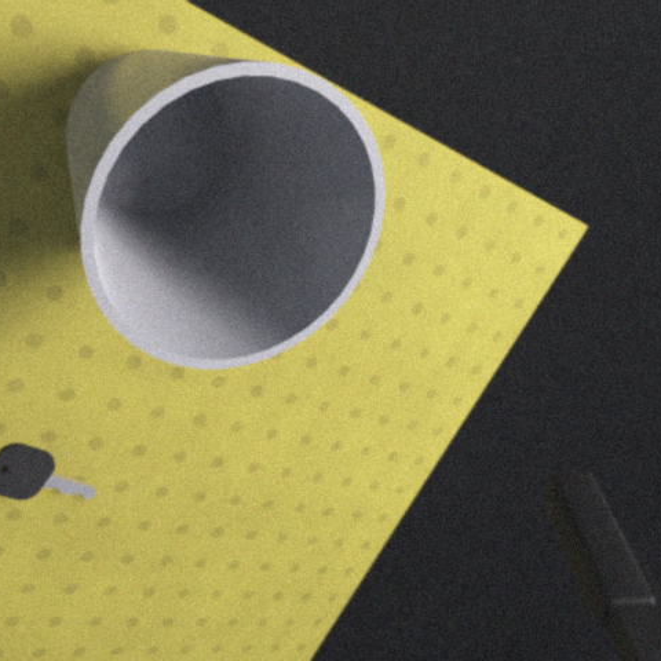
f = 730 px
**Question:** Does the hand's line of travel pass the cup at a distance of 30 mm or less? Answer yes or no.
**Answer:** yes

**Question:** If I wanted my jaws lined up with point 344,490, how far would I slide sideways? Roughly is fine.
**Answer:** 44 mm right

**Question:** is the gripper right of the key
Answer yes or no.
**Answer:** yes

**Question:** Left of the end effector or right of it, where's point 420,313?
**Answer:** right

